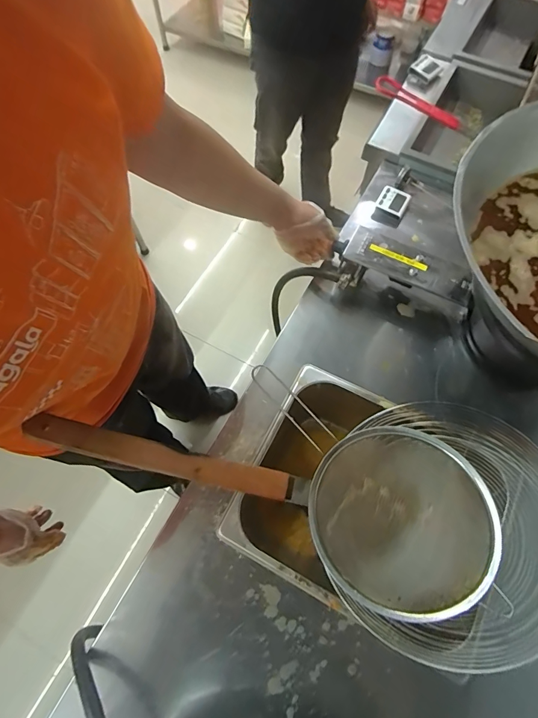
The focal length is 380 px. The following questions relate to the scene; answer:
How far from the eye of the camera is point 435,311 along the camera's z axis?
2.527ft

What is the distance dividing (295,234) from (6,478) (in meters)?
1.41

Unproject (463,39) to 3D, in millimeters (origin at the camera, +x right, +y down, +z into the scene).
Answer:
(595, -979, 1161)

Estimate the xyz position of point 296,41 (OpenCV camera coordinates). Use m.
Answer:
(0.087, -0.980, 1.171)

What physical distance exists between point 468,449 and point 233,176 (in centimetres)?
52.0

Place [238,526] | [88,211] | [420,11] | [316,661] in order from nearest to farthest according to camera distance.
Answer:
[88,211] < [238,526] < [316,661] < [420,11]

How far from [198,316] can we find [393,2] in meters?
1.70

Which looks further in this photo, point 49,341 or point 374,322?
point 374,322

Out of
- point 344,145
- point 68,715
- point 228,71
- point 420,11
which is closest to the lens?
point 68,715

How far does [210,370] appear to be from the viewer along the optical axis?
5.289 feet

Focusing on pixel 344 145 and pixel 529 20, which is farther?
pixel 344 145

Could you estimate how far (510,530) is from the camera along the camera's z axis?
1.481 ft

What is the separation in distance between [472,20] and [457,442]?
1.32 m

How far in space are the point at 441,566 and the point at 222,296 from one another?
146.9 centimetres

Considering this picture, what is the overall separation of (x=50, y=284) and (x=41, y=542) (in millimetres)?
576

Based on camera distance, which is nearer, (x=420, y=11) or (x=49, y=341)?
(x=49, y=341)

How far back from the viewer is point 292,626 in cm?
55.2

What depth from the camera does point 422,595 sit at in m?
0.43

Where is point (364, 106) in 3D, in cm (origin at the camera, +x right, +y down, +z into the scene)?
(53.3, -141.2, 211.7)

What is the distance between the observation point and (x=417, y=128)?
2.909 feet

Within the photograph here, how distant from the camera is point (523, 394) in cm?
70.2

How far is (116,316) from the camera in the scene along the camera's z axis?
0.41 meters

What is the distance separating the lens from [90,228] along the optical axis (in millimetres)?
296
